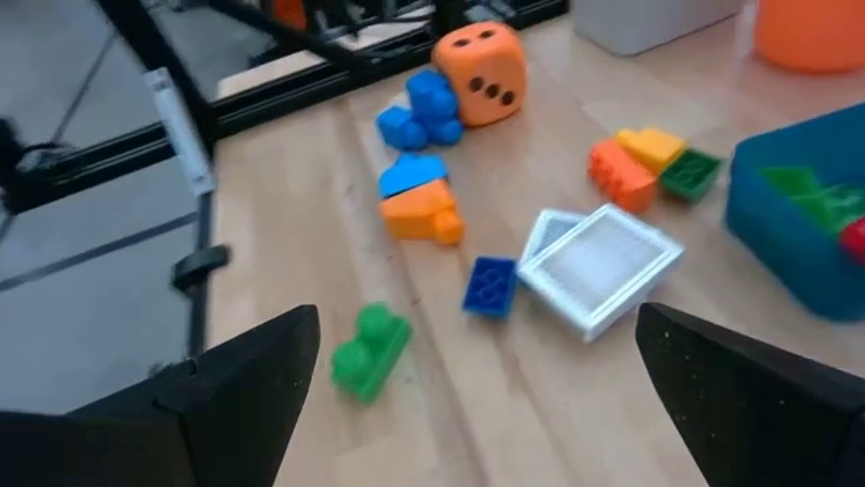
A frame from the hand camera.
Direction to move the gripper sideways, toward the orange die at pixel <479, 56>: right.
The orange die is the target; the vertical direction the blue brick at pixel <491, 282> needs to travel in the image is up.
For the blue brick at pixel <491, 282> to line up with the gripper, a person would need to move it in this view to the left.
